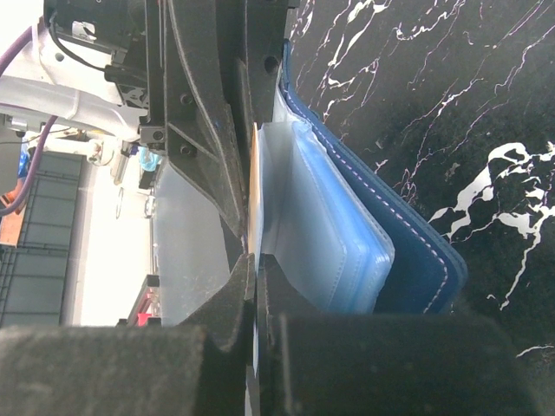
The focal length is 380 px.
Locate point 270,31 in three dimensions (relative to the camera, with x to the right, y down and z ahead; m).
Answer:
(-0.003, -0.085, 0.180)

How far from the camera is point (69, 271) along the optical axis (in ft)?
7.328

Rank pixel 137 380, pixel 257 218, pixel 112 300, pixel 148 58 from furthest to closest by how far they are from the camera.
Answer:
1. pixel 112 300
2. pixel 148 58
3. pixel 257 218
4. pixel 137 380

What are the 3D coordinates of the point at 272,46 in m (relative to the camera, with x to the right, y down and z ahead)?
(-0.002, -0.078, 0.182)

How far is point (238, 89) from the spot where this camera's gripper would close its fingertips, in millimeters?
82

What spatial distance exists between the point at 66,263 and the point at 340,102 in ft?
7.804

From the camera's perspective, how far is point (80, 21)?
0.735ft

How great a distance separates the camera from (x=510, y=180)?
209 millimetres

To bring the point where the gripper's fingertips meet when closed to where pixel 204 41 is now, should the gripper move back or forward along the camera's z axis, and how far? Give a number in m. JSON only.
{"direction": "forward", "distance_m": 0.022}

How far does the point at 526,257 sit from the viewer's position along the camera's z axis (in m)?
0.196

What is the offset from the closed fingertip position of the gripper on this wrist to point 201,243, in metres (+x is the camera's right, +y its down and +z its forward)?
(-0.118, 0.043, 0.499)

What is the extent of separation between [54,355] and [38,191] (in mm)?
2943

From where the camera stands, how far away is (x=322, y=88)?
1.260ft

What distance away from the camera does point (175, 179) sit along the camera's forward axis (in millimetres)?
873

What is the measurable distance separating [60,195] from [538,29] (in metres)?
2.852

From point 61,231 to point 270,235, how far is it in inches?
102.99

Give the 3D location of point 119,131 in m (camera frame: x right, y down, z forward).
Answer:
(-0.198, -0.096, 0.462)

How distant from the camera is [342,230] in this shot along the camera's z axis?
11.0 centimetres

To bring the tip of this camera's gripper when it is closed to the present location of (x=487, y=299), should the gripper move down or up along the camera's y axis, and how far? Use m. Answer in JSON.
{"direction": "down", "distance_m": 0.031}

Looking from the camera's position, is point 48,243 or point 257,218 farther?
point 48,243

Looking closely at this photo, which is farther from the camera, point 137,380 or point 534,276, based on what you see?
point 534,276

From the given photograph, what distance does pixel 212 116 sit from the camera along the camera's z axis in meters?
0.170

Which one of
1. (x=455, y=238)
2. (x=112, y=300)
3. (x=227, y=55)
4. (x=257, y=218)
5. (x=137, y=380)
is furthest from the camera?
(x=112, y=300)

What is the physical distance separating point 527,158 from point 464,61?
3.18 inches

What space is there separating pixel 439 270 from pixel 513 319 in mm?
104

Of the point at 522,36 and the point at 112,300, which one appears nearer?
the point at 522,36

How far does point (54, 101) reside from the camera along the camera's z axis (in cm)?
40.7
